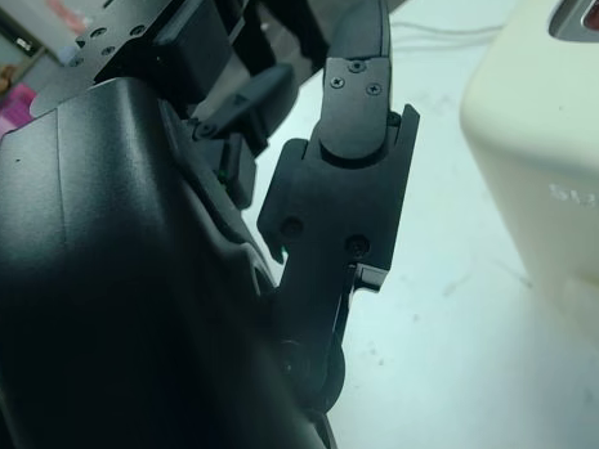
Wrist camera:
**is the camera less than 30 centimeters away from the surface at <566, 1>**
yes

**Checking: how far is the surface at <405, 278> from my camera right now?**
about 27.8 centimeters

**Which one is closer to the lens, the surface at <492, 288> or the surface at <474, 91>, in this image?**
the surface at <474, 91>

